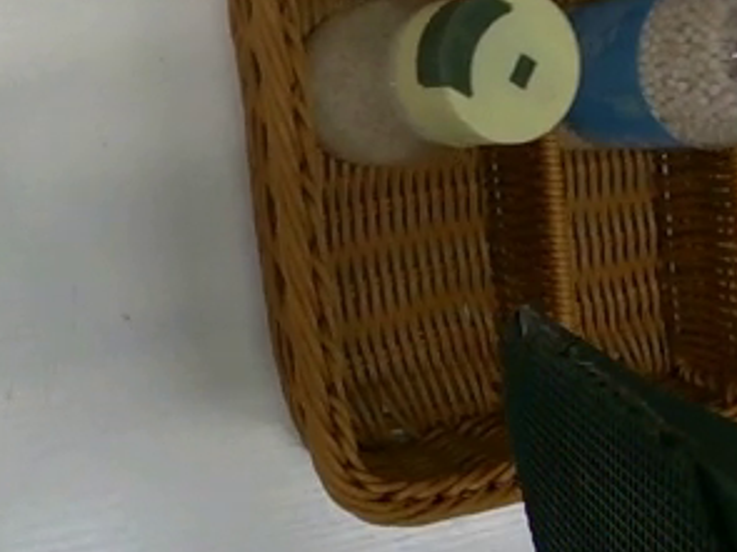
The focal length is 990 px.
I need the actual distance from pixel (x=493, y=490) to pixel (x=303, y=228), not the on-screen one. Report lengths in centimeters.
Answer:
12.2 cm
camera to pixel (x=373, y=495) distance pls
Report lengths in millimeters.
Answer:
347 mm
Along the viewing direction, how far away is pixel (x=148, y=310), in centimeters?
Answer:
37.3 cm
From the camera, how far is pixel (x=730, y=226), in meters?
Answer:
0.413 m
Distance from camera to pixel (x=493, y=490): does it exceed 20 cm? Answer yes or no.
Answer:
yes
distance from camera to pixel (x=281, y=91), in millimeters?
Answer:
320 mm
